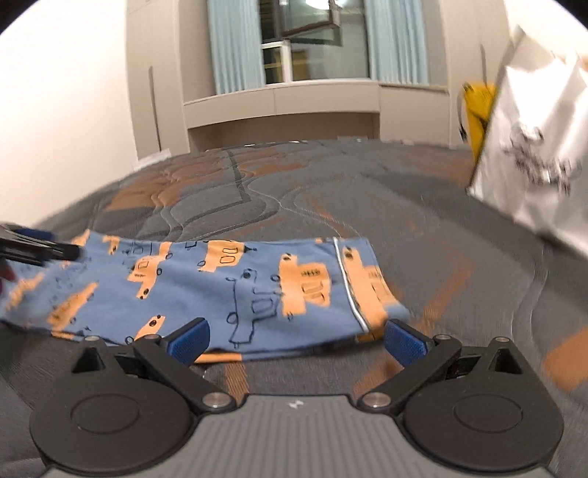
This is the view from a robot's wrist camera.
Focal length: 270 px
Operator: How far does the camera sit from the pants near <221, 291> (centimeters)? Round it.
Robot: 23
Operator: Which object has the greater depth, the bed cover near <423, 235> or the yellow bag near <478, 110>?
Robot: yellow bag
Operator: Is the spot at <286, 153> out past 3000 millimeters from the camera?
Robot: No.
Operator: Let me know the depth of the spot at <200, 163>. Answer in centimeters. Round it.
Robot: 107
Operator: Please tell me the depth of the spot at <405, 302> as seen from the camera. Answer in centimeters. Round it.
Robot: 23
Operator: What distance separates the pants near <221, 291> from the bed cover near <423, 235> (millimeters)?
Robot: 264
